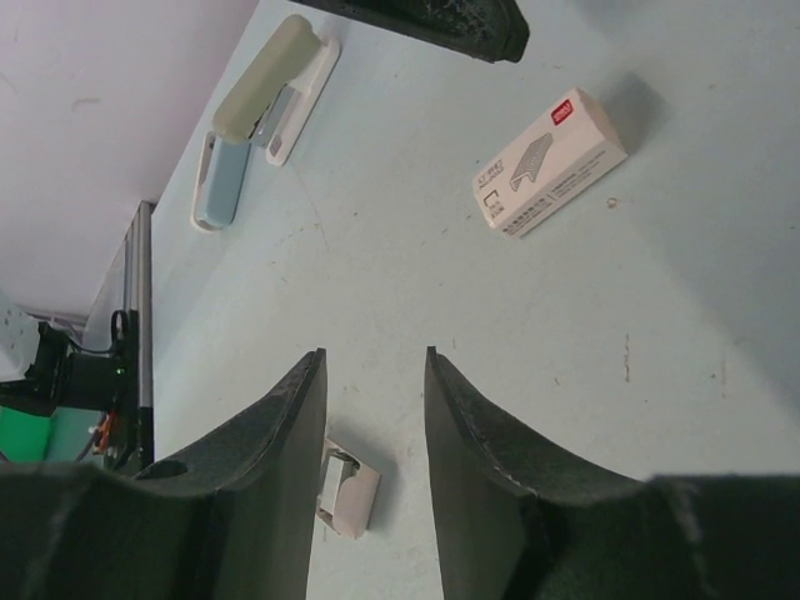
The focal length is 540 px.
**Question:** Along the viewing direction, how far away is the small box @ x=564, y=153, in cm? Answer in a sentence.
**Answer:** The distance from the camera to the small box @ x=564, y=153 is 19.2cm.

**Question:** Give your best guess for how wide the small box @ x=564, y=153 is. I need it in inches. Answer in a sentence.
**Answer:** The small box @ x=564, y=153 is approximately 1.2in in width.

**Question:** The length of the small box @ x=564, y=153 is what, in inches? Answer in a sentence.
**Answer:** From one end to the other, the small box @ x=564, y=153 is roughly 2.2in.

